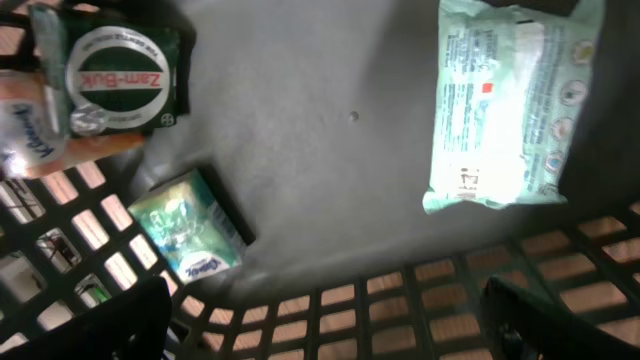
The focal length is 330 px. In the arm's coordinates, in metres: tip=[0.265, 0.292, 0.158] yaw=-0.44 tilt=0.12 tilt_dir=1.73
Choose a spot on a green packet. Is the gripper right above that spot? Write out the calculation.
Green packet: pixel (518, 50)
Where the gripper would land: (335, 158)
Offset right in the image ≈ 0.093 m
Offset up in the image ≈ 0.070 m
Image right, in the arm's axes = (cos(yaw), sin(yaw)) = (cos(-0.44), sin(-0.44)) = (0.905, -0.426)
Image up, in the arm's axes = (-sin(yaw), cos(yaw)) = (0.426, 0.905)
Move = offset right * image right + offset up * image up = 0.093 * (0.905, -0.426) + 0.070 * (0.426, 0.905) = (0.114, 0.024) m
Target = tip + move = (0.265, 0.292) + (0.114, 0.024) = (0.379, 0.316) m
Distance to move = sqrt(0.114^2 + 0.024^2) = 0.116 m
Lined up (within 0.02 m)? 0.116 >= 0.02, so no
